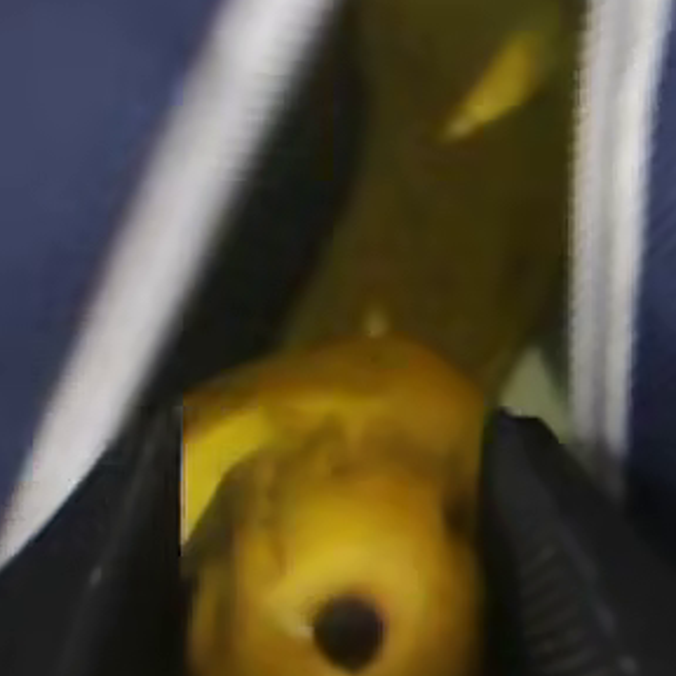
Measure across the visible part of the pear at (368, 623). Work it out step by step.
Physical span ≈ 2.5 cm
Endpoints: (191, 623), (480, 623)
Apparent span = 480 - 191 = 289 px
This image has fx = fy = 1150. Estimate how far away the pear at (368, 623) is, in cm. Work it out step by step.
Distance from the camera = focal length × physical span / apparent span = 1150 × 2.5 / 289 = 9.9 cm
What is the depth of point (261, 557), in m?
0.094
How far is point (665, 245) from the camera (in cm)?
10.0
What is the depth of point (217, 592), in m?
0.096
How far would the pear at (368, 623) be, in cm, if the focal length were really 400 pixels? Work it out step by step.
Distance from the camera = focal length × physical span / apparent span = 400 × 2.5 / 289 = 3.5 cm
